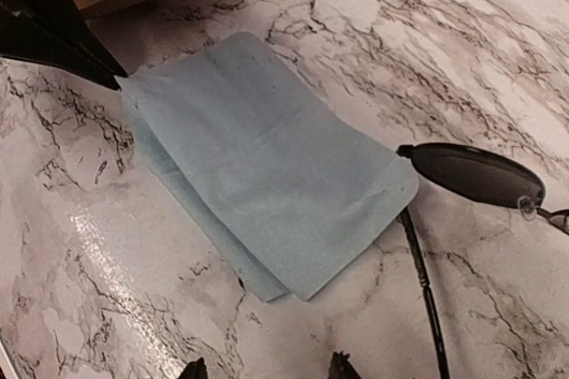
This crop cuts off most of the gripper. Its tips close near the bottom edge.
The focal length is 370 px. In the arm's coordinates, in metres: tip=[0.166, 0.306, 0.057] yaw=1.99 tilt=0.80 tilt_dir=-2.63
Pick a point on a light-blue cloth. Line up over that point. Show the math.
Light-blue cloth: pixel (289, 190)
Where the gripper would land: (277, 358)
Error right in the image: about 0.006 m
Error up in the image: about 0.068 m
Image right, in the arm's axes = (cos(yaw), sin(yaw)) = (cos(1.99), sin(1.99)) = (-0.407, 0.913)
Image up, in the arm's axes = (-sin(yaw), cos(yaw)) = (-0.913, -0.407)
Move = error right * image right + error up * image up = 0.006 * (-0.407, 0.913) + 0.068 * (-0.913, -0.407) = (-0.065, -0.022) m
New position = tip + move = (0.166, 0.306) + (-0.065, -0.022) = (0.101, 0.284) m
Distance to move = sqrt((-0.065)^2 + (-0.022)^2) = 0.069 m
Already lined up (within 0.02 m)? 0.069 >= 0.02, so no
